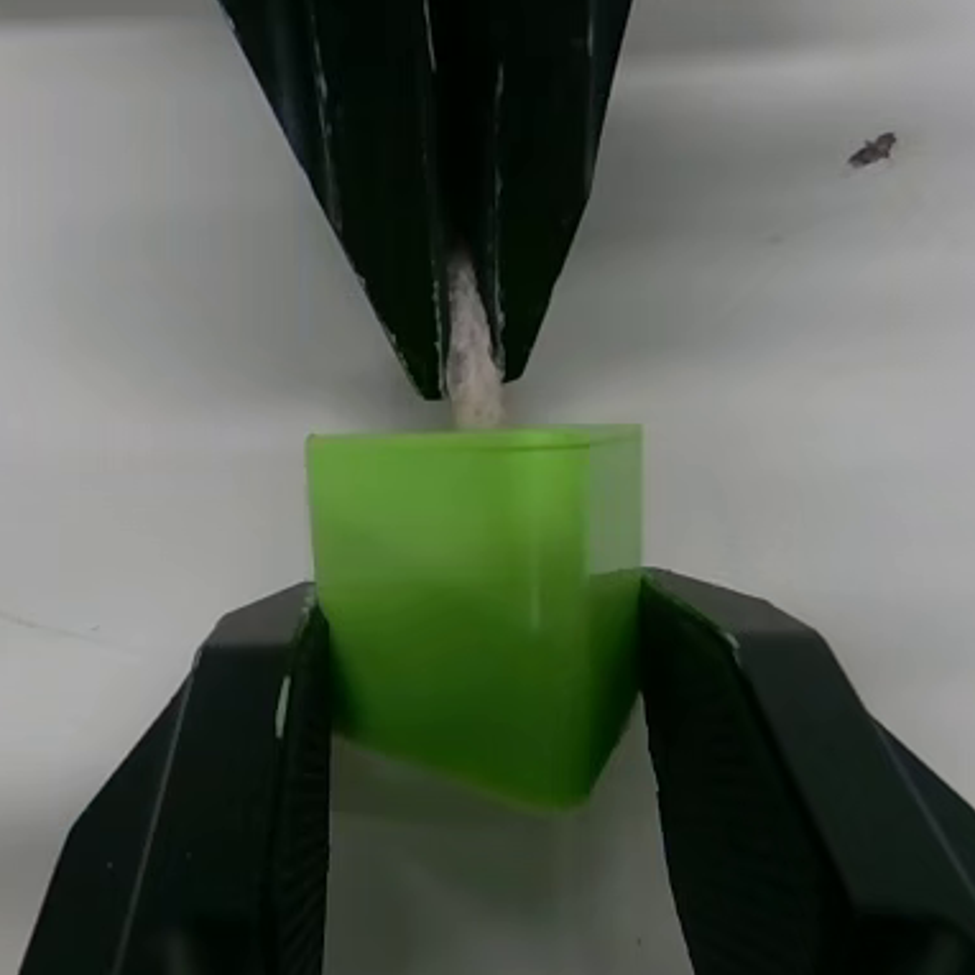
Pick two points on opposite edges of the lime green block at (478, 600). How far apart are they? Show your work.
True span ≈ 2.9 cm
Opposite edges: (473, 432), (485, 789)
Span in pixels = sqrt((485 - 473)^2 + (789 - 432)^2) = 357 px
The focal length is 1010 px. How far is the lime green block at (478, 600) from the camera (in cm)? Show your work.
Distance = focal length * true span / span in pixels = 1010 * 2.9 / 357 = 8.2 cm
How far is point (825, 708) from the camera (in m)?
0.068
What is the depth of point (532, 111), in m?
0.075
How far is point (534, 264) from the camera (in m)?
0.081
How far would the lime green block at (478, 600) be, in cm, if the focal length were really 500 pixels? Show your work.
Distance = focal length * true span / span in pixels = 500 * 2.9 / 357 = 4.1 cm
